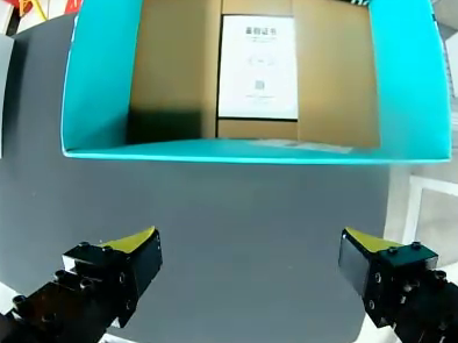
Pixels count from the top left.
- Not the length, the width: how wide is the white paper label at column 257, row 45?
Options: 112 mm | 191 mm | 328 mm | 65 mm
- 112 mm
- Give me the depth of the white paper label at column 257, row 45.
Options: 247 mm | 348 mm
- 348 mm
